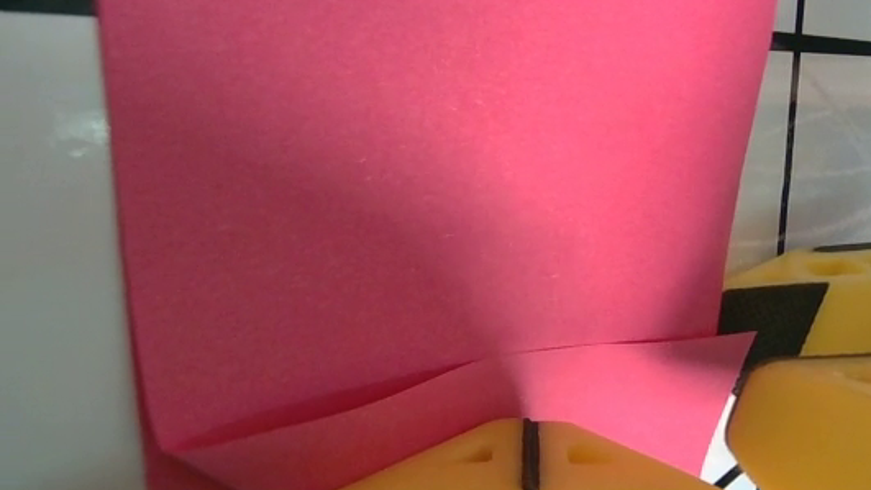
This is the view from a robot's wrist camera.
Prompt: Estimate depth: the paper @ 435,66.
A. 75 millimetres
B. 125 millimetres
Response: A.

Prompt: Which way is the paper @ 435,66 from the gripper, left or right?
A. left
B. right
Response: A.

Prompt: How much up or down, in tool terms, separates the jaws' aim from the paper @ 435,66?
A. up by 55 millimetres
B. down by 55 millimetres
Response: A.

